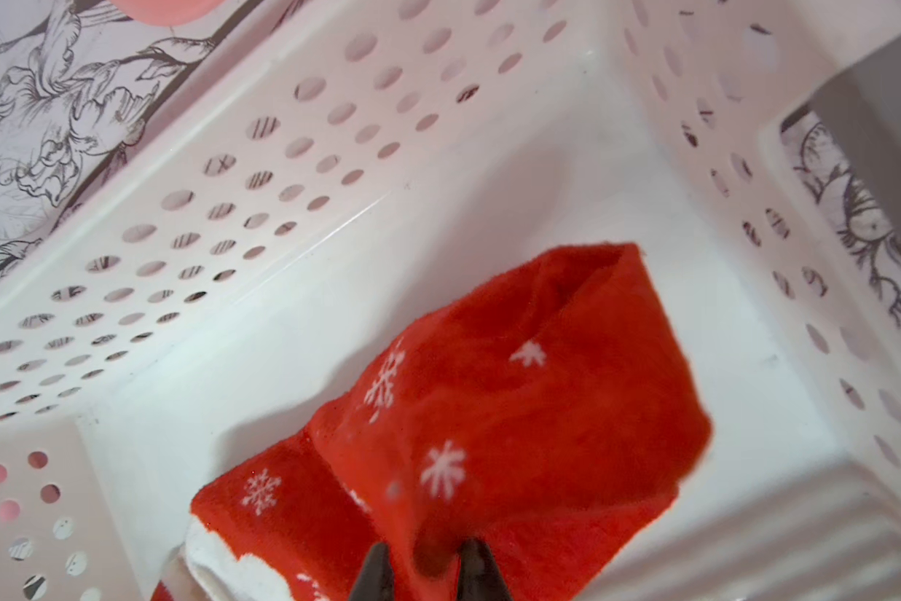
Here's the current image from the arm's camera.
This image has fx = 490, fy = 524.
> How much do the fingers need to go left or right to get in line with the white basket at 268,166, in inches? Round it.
It comes to 2in left.
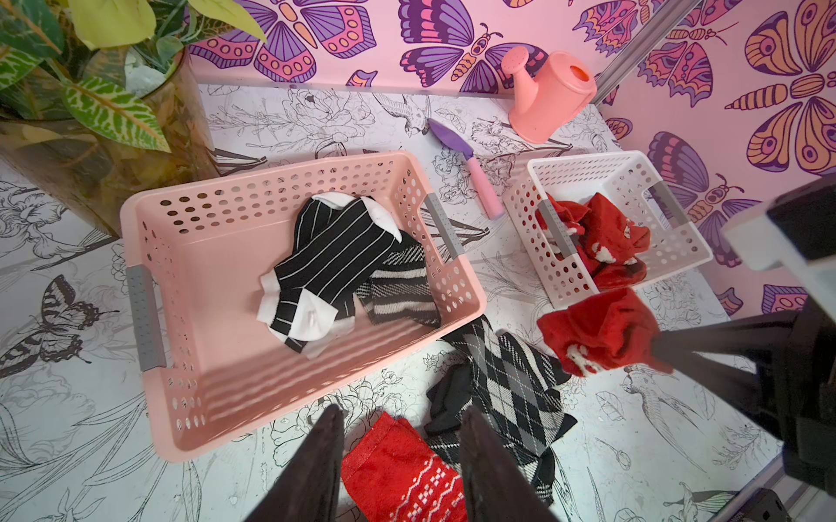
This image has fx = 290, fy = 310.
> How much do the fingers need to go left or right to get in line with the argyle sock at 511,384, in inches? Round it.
It comes to 5in right.
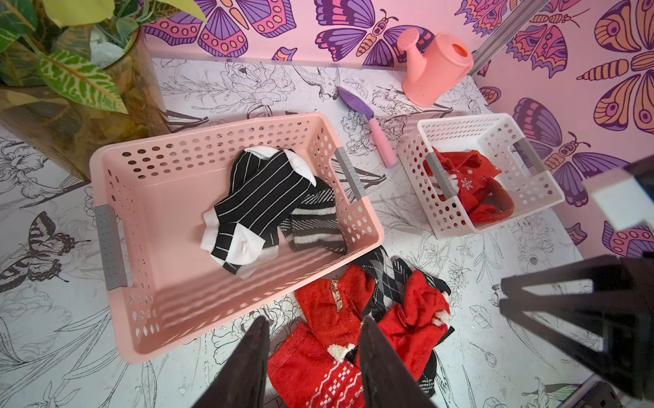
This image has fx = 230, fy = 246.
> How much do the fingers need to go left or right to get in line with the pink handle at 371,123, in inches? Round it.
It comes to 5in right.
